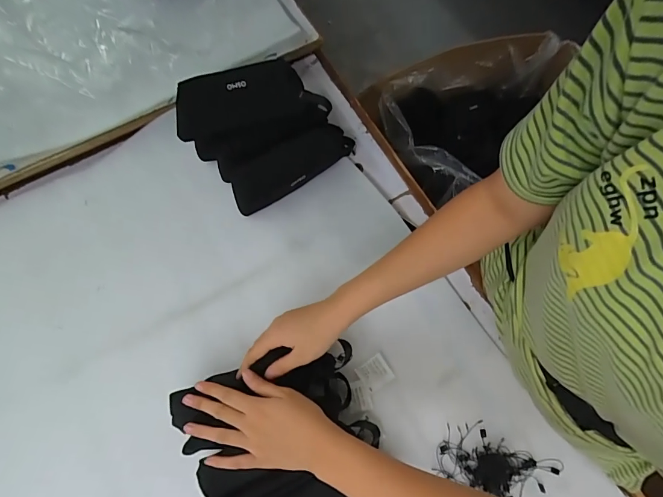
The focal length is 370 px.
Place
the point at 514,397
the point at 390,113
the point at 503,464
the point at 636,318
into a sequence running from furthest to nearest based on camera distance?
1. the point at 390,113
2. the point at 514,397
3. the point at 503,464
4. the point at 636,318

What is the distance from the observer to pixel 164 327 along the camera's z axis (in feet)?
1.871

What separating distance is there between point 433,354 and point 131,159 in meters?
0.567

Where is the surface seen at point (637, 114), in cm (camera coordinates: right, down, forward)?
(16.3, -7.1, 20.0)

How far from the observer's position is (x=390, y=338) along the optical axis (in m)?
0.534

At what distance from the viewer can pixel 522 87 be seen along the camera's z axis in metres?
1.057

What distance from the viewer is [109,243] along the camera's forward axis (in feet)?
1.912

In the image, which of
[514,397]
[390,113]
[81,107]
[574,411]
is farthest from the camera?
[390,113]

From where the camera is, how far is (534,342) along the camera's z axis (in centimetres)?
38.9

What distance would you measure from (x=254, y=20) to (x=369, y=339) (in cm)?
55.8

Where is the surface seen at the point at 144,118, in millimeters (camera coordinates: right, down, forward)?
(-306, -213, 615)

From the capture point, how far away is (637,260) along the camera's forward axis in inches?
8.38

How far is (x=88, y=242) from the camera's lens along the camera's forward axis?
0.586 metres

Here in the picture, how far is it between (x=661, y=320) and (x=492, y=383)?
36.0cm

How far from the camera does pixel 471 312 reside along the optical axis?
1.824ft

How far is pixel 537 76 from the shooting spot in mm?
1036

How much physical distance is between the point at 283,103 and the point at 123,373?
1.500 feet

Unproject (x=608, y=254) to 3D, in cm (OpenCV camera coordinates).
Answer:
(17.0, 0.4, 22.9)

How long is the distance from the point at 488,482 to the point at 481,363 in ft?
0.488

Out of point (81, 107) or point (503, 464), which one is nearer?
point (503, 464)

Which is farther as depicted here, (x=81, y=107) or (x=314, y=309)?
(x=81, y=107)

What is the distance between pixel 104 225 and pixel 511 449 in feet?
2.217
